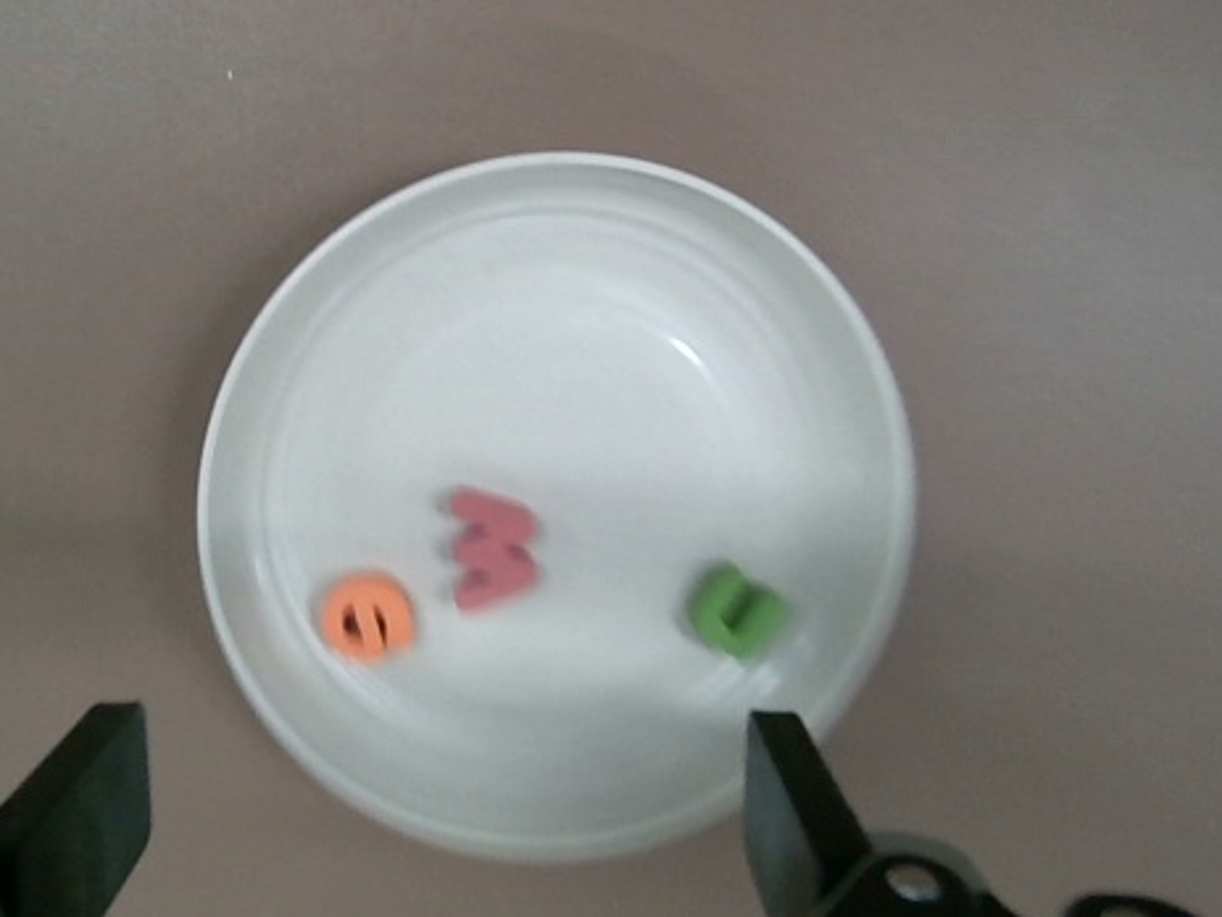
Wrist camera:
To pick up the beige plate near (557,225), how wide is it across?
20.1 cm.
